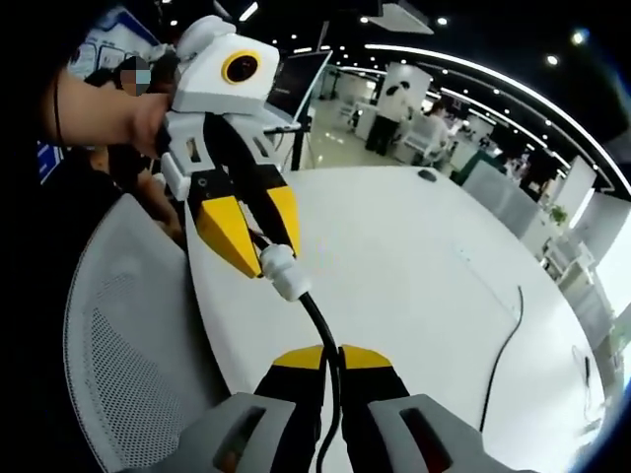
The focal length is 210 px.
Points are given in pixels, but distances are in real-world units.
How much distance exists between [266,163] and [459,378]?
40.7 cm

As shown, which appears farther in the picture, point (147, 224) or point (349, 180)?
point (349, 180)

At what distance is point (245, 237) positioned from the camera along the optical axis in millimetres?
108

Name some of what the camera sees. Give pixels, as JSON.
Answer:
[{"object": "cable", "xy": [317, 317]}]

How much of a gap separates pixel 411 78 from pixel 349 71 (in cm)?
171.4

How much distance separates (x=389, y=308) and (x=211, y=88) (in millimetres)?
372

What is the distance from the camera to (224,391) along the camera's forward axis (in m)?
0.202

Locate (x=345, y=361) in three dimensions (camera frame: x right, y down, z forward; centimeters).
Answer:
(1.0, 5.4, 8.5)

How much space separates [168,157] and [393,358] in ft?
1.137

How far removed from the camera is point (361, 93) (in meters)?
4.264

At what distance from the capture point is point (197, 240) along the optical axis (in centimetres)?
35.3

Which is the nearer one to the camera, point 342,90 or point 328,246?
point 328,246

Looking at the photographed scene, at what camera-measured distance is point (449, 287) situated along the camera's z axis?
394mm

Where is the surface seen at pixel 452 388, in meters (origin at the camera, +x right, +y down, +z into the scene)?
(0.206, 0.233, 0.229)

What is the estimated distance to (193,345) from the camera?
0.741 ft

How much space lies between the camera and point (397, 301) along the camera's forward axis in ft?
1.137

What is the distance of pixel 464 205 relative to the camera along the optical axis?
30.16 inches

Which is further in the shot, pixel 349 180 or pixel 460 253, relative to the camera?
pixel 349 180
